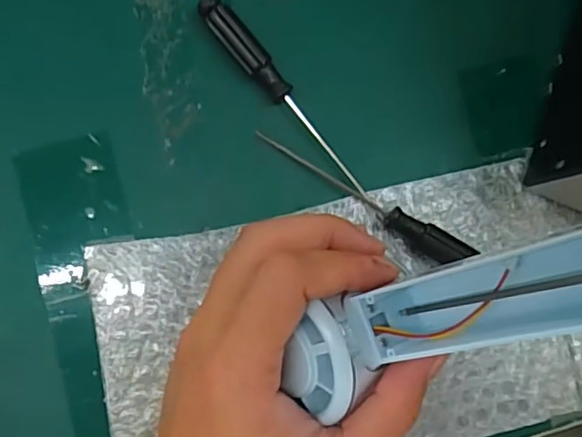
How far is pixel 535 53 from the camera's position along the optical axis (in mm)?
304

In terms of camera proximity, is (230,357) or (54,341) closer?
(230,357)

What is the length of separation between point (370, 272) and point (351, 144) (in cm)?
9.5

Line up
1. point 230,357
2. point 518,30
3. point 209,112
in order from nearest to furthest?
point 230,357 → point 209,112 → point 518,30

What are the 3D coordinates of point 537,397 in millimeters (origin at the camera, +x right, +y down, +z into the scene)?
(118, 86, 282)

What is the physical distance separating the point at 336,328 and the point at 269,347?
0.02 meters

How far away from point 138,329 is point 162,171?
74 millimetres

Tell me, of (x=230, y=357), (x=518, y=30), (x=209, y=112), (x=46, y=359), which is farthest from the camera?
(x=518, y=30)

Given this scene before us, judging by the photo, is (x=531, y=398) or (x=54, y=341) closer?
(x=54, y=341)

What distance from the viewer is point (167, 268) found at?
25.9 cm

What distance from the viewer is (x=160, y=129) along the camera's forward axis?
0.27 meters

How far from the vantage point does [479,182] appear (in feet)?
0.95

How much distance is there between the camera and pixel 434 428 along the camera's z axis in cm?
26.8

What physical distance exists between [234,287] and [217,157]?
89mm

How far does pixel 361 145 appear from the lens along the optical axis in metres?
0.28

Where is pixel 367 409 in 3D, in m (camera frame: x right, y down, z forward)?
(0.027, 0.068, 0.206)

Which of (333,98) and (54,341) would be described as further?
(333,98)

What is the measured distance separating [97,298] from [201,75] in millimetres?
115

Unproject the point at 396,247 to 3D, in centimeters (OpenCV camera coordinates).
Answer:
(5.1, 1.4, 27.9)

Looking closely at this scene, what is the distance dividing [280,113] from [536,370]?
17.4cm

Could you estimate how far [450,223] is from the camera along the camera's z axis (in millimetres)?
283

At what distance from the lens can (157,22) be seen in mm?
273

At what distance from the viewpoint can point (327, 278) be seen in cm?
19.6
